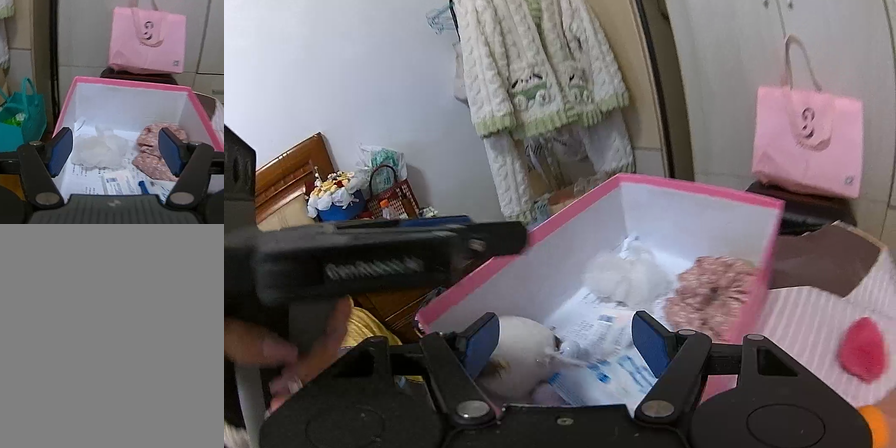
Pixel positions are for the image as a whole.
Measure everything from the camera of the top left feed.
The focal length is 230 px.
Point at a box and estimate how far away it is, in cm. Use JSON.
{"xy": [176, 107], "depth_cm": 39.6}
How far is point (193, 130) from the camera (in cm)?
33.5
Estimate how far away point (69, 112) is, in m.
0.339
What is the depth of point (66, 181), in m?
0.301
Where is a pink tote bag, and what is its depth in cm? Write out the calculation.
Location: (147, 43)
Edge pixels: (112, 21), (185, 27)
Size in pixels = √((185 - 112)² + (27 - 21)²) = 73 px
Physical size ≈ 30.7 cm
Distance = focal length × physical size / size in pixels = 230 × 30.7 / 73 = 96.7 cm
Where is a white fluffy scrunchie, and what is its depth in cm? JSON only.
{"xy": [100, 150], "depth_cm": 32.3}
